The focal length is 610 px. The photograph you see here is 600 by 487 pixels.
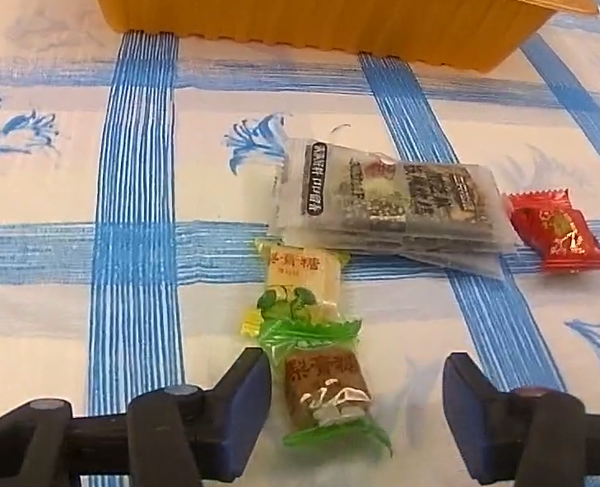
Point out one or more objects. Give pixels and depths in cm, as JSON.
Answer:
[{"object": "orange tray", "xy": [311, 4], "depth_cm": 27.4}]

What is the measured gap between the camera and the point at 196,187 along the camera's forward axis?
0.22m

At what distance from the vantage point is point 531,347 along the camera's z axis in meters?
0.19

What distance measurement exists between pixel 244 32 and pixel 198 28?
23mm

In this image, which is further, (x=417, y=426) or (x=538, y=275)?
(x=538, y=275)

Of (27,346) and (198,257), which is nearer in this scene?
(27,346)

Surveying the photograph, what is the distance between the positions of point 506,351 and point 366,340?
0.155ft

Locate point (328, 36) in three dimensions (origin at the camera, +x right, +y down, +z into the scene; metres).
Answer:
(0.013, -0.103, 0.294)

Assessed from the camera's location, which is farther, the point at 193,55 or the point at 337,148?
the point at 193,55

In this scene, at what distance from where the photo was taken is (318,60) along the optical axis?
29.6 centimetres

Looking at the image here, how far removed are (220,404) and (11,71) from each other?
21.9 centimetres

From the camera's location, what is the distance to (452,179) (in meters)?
0.21

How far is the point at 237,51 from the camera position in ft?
0.95

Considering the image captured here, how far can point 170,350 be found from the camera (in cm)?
17.5

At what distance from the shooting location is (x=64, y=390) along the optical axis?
159mm

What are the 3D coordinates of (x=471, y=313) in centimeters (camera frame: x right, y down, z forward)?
(5.7, 2.4, 20.1)

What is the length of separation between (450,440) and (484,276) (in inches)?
2.61

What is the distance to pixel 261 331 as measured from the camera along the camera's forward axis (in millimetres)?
174
